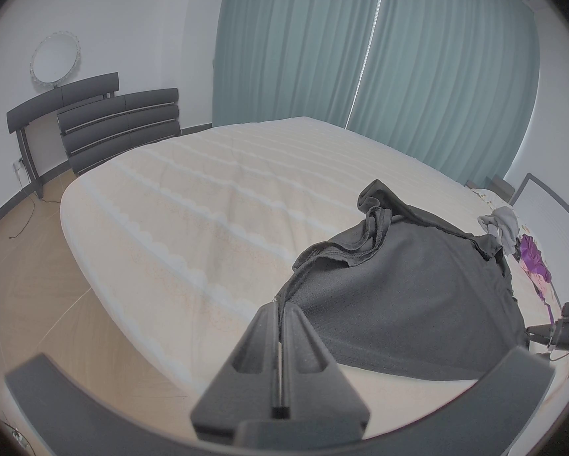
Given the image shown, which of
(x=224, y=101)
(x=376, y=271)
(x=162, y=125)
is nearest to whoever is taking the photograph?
(x=376, y=271)

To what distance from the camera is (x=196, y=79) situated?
4.410 feet

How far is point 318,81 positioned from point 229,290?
5.725 feet

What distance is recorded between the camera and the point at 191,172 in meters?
0.28

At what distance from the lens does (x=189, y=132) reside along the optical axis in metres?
1.68

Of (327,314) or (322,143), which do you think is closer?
(327,314)

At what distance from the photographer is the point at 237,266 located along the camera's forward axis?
0.17 metres

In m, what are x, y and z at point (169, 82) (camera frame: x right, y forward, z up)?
(-1.137, 1.143, 1.423)

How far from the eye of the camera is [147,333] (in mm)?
107

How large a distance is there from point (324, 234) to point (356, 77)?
159.9 centimetres

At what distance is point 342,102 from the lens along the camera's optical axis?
48.82 inches

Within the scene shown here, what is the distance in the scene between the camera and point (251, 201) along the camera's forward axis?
0.25 m

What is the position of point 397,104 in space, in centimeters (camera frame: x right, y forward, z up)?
(94.5, 106.0, 101.0)

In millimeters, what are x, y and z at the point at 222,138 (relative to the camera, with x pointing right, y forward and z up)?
(-180, 444, 260)

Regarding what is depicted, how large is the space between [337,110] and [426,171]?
0.96 meters

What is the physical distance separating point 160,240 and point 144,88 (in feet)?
6.42

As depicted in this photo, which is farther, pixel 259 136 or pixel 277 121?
pixel 277 121

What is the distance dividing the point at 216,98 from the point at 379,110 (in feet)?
5.92

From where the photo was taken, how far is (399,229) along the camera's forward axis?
0.25 m

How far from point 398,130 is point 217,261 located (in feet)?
5.58

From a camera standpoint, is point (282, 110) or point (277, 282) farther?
point (282, 110)

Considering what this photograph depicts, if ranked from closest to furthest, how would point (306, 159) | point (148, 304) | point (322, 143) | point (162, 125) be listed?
point (148, 304) < point (306, 159) < point (322, 143) < point (162, 125)

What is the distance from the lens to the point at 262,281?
0.17 m
